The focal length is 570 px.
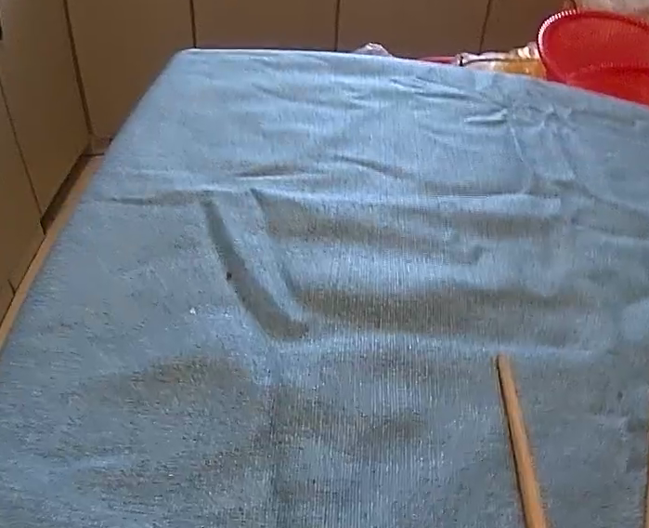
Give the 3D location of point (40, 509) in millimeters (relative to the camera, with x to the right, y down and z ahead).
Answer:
(-117, 91, 193)

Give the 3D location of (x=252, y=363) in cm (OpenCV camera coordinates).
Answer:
(-3.2, 4.4, 25.0)

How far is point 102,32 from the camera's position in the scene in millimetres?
1387

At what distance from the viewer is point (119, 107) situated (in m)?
1.562

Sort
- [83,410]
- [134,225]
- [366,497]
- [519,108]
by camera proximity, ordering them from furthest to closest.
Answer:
[519,108], [134,225], [83,410], [366,497]

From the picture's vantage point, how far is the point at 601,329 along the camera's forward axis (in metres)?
0.274

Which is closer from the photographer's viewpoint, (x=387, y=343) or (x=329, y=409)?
(x=329, y=409)

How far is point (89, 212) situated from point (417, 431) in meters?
0.229

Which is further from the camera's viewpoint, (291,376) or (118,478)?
(291,376)

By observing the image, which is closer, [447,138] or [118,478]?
[118,478]

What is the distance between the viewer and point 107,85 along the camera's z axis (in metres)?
1.511

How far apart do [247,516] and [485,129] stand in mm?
328

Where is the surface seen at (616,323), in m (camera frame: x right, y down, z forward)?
(0.157, 0.027, 0.278)

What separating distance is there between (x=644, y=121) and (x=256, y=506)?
1.556 ft

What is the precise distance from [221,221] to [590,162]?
27.3 cm

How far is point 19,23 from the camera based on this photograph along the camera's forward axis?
1.124 meters

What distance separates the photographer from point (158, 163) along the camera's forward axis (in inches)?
14.22

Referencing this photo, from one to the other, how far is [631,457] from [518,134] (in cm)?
26.9

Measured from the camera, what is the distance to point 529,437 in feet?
0.744

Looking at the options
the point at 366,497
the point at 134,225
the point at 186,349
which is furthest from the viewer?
the point at 134,225

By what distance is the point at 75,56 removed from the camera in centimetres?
143.8

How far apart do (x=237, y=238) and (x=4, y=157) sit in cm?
113.4

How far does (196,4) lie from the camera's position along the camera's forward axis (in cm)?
134.0
